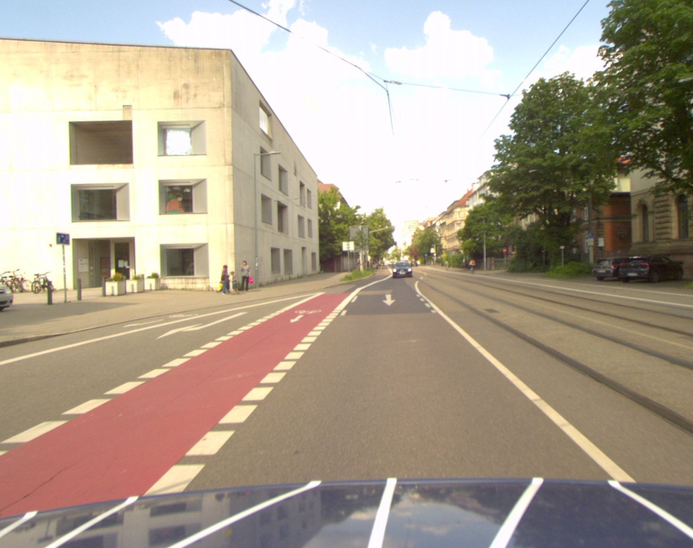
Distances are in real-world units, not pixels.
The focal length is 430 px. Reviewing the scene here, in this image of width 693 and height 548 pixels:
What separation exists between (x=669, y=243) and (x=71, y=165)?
3766cm

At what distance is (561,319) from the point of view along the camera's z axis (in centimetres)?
1063

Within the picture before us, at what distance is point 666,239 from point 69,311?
33.8 m

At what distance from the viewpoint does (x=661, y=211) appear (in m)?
27.8

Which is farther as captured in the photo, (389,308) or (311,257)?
(311,257)

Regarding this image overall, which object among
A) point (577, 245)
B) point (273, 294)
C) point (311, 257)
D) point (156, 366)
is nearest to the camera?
point (156, 366)

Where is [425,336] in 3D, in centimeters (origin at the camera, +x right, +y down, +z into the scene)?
(176, 134, 923)

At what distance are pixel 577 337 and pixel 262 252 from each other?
79.1 feet

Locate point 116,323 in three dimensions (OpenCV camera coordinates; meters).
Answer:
(-6.80, 1.47, 13.91)

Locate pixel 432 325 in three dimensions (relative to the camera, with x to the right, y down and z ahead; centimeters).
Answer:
(222, 128, 1070)

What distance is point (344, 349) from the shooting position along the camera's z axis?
27.2 feet

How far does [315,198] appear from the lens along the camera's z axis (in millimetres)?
52118

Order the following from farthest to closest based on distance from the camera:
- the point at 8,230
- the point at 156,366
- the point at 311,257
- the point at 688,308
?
the point at 311,257 → the point at 8,230 → the point at 688,308 → the point at 156,366

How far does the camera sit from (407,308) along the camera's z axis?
1451 cm

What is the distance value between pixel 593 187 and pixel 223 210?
2452 centimetres

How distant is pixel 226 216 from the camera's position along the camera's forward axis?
984 inches

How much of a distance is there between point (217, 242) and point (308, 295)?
19.9 feet

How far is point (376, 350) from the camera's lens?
26.5ft

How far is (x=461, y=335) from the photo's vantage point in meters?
9.11

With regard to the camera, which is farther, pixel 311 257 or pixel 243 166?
pixel 311 257

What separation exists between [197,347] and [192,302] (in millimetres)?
11418

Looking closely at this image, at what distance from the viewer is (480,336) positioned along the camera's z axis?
349 inches

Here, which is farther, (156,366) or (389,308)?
(389,308)
